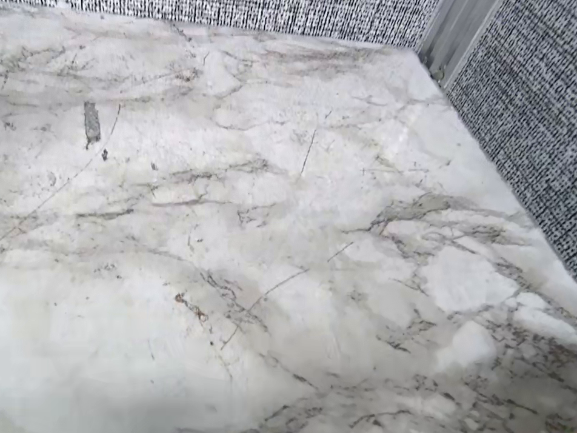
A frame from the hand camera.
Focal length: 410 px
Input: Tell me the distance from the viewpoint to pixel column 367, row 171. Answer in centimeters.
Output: about 29.4 centimeters
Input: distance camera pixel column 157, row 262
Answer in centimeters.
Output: about 19.4 centimeters
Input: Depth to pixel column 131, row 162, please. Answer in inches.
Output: about 9.3 inches
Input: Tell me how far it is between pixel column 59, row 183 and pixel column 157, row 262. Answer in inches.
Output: about 2.9 inches
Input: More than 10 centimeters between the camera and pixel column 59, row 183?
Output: yep
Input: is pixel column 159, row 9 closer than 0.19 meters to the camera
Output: nope
